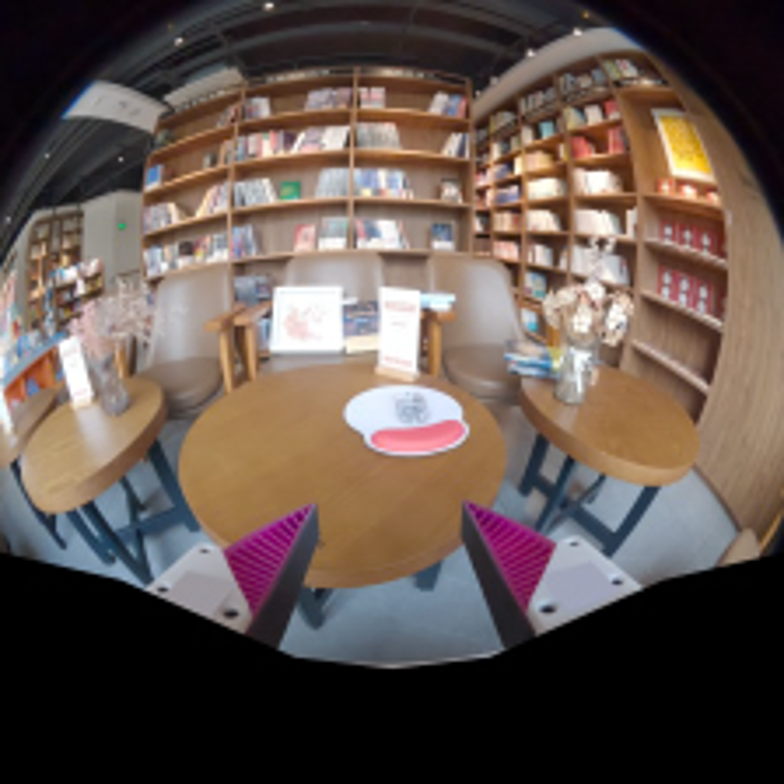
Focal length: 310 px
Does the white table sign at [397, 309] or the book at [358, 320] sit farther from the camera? the book
